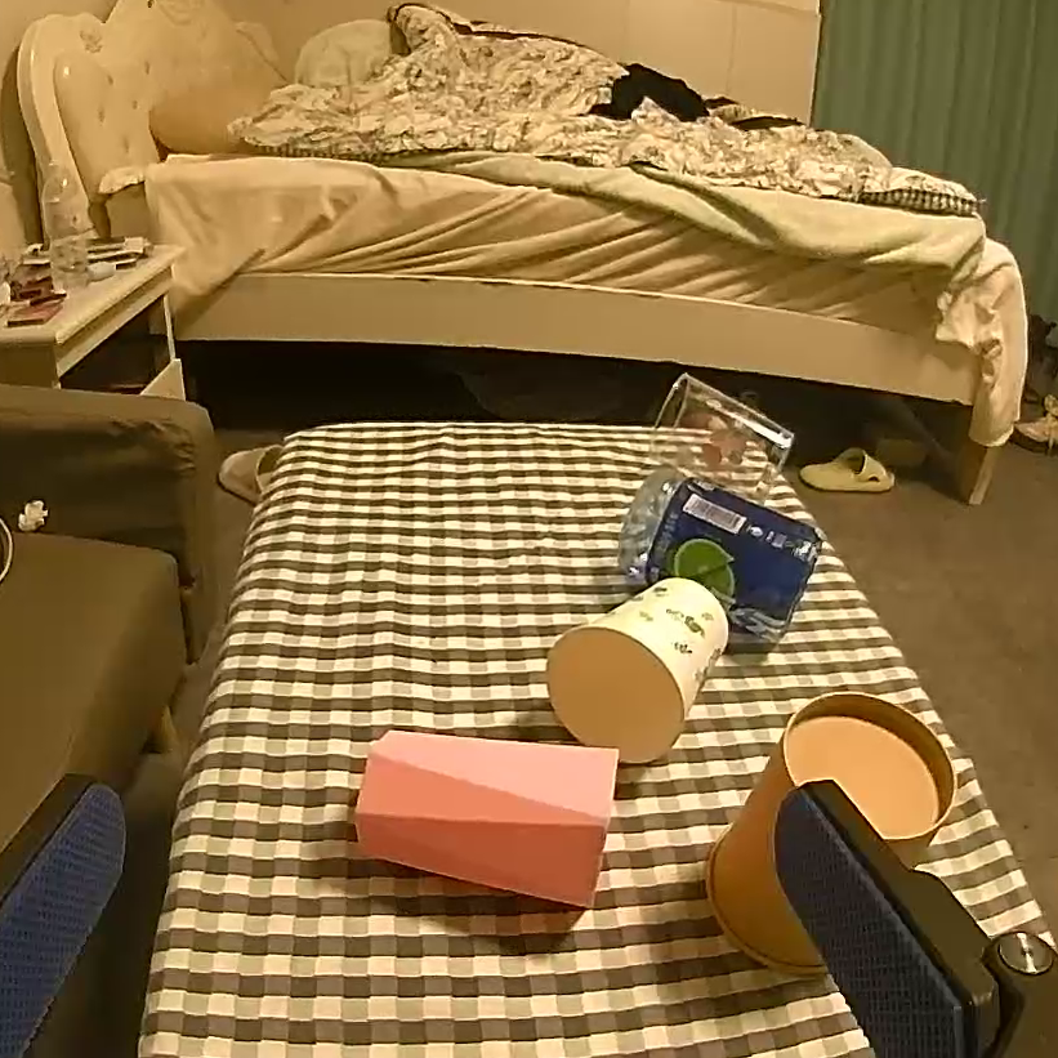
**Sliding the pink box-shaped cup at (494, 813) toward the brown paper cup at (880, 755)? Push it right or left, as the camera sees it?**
right

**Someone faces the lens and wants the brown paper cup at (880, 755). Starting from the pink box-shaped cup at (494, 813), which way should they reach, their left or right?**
left

